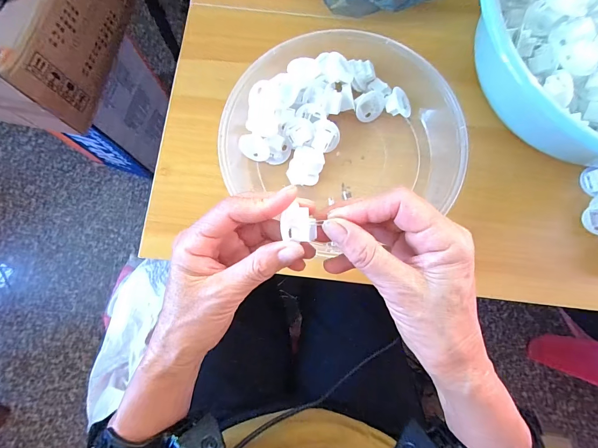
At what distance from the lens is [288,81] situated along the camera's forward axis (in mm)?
317

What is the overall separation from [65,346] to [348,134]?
88.5 centimetres

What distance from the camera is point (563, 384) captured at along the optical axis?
0.802 m

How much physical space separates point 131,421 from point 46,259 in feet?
2.683

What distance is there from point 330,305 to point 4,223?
0.937m

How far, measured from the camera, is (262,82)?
0.314 metres

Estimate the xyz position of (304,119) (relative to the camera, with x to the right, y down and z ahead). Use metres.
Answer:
(0.006, -0.107, 0.325)

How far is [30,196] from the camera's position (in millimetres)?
866

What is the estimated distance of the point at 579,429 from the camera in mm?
782

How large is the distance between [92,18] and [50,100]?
152mm

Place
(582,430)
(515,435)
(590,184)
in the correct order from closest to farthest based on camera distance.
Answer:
(515,435), (590,184), (582,430)

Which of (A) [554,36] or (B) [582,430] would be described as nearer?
(A) [554,36]

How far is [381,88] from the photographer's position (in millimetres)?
332

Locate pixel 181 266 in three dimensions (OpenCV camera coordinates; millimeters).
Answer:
(-77, 28, 209)

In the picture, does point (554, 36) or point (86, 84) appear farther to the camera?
point (86, 84)

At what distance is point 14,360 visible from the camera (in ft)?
2.583

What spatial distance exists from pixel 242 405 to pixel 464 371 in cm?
31.1

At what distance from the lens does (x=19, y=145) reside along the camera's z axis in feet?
2.916

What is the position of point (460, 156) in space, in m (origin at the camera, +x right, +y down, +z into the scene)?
(0.150, -0.063, 0.294)

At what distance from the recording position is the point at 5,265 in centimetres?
82.1

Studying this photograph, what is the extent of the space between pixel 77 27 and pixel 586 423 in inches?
53.09

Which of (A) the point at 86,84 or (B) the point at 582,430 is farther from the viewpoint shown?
(B) the point at 582,430

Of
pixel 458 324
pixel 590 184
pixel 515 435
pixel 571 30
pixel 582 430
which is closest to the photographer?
pixel 458 324
